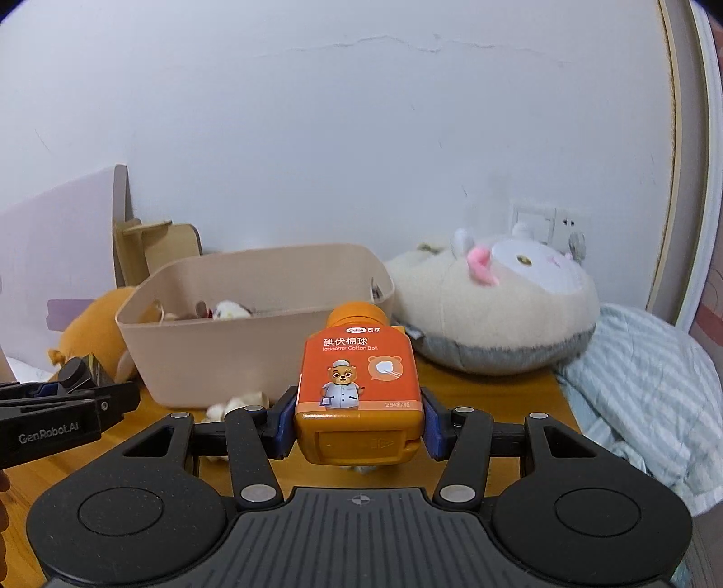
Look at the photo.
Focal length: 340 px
How far away from the viewer does pixel (256, 419) sit in inches? Number only.
=> 3.9
Check which of pixel (613, 182) and pixel (355, 388) is farther from the camera.
=> pixel (613, 182)
Depth of pixel (477, 170) from the viewer in inches? Number only.
=> 20.2
Determine whether pixel (201, 176) or pixel (565, 339) is closer to the camera.
=> pixel (565, 339)
How far is pixel (141, 286) from where the picture was taken in inches? Number only.
=> 13.7
Compute the norm of the vector from pixel (477, 170) to pixel (201, 176). Measure in inches. Number only.
=> 20.0
